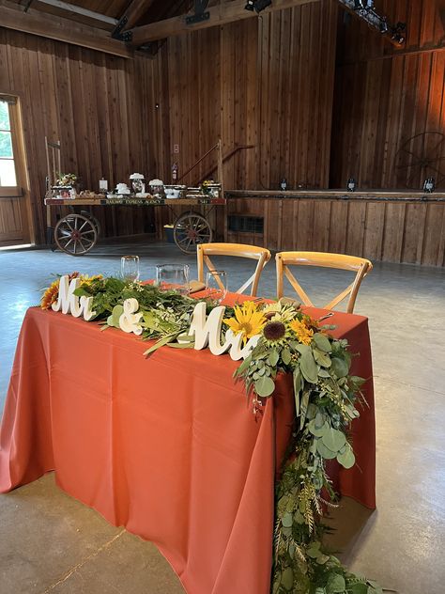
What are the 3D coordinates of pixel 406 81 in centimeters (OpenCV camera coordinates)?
(373, -438, 950)

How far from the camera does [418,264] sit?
22.4ft

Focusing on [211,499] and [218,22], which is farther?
[218,22]

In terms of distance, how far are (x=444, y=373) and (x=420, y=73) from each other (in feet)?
27.5

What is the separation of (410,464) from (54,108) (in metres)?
8.49

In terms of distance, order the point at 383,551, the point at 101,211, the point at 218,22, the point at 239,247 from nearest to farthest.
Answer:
the point at 383,551
the point at 239,247
the point at 218,22
the point at 101,211

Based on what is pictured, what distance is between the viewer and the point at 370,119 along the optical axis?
10094mm

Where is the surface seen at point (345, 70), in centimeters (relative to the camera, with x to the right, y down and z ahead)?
(267, -493, 1016)

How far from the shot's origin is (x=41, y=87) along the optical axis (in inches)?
323

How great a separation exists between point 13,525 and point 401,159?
10.1 metres

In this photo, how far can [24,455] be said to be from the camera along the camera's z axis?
187 cm

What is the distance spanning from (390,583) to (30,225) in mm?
8356

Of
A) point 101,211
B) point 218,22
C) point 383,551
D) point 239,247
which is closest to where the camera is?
point 383,551

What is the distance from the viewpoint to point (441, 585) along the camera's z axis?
146 centimetres

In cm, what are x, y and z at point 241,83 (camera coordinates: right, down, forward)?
(36, -402, 878)

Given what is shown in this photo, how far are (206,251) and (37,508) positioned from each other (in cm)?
162

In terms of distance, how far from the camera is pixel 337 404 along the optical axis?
1.13m

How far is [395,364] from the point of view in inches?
125

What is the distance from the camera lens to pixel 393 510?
1.79m

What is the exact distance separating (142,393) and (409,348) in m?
2.62

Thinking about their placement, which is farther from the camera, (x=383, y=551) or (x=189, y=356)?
(x=383, y=551)

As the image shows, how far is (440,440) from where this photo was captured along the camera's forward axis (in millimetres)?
2262

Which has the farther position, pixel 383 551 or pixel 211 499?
pixel 383 551
